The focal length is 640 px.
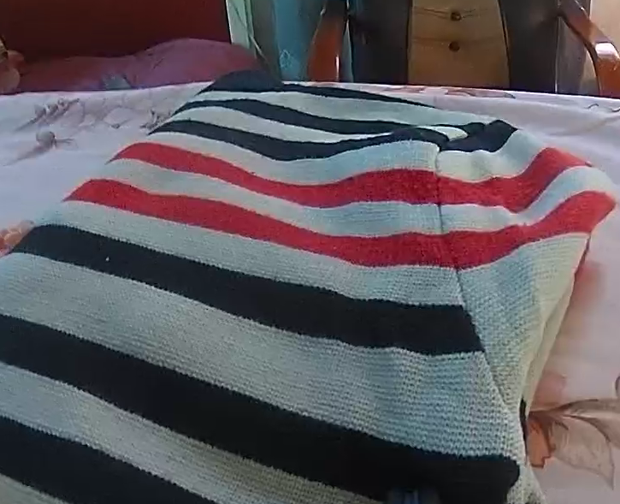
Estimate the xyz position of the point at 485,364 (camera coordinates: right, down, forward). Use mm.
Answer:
(46, 29, 161)

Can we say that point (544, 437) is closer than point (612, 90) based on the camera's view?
Yes

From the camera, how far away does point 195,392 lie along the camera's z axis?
0.17m

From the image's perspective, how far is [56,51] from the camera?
1.80 meters

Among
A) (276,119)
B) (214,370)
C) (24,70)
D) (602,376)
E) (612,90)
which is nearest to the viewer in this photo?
(214,370)

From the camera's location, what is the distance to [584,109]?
0.38 m

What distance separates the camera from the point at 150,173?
0.26 metres

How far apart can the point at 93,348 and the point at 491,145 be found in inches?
7.22

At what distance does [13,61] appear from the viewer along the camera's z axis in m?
1.67

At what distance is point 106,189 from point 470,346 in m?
0.16

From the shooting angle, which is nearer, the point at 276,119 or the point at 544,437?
the point at 544,437

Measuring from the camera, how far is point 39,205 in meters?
0.38

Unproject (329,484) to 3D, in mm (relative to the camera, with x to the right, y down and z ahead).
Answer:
(4, 54, 143)

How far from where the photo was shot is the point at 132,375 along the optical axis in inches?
7.01

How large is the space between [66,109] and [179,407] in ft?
1.30

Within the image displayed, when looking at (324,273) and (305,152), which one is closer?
(324,273)

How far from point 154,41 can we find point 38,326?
5.497 feet

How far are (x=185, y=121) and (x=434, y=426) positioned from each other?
0.739 ft

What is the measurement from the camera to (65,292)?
204mm

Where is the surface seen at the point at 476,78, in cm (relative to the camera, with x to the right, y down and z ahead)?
(33.5, -37.3, 127.3)

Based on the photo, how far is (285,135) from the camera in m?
0.30

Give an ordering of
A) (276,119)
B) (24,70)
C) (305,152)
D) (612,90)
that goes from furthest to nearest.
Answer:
(24,70) → (612,90) → (276,119) → (305,152)

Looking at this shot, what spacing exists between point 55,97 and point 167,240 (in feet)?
1.22
